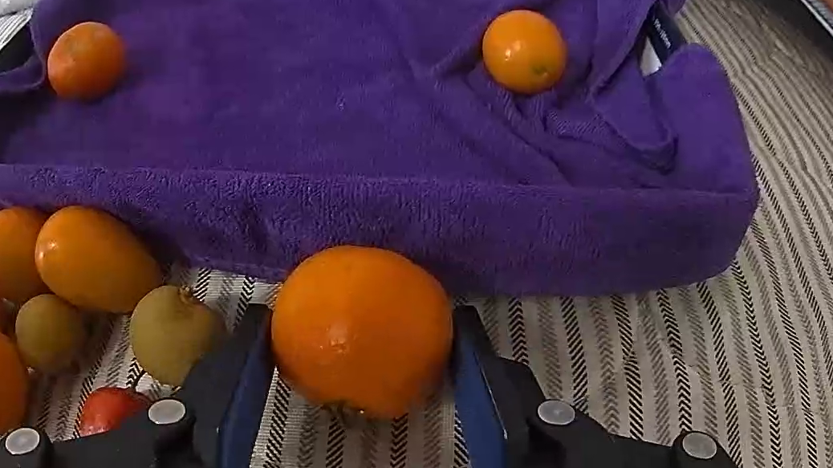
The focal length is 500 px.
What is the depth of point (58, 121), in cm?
20.9
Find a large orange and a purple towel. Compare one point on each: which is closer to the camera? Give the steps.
Large orange: pixel (362, 329), depth ~ 9.6 cm
Purple towel: pixel (312, 95), depth ~ 19.3 cm
Comparison: 9.6 < 19.3
Answer: large orange
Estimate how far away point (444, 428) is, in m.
0.113
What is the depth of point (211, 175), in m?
0.126
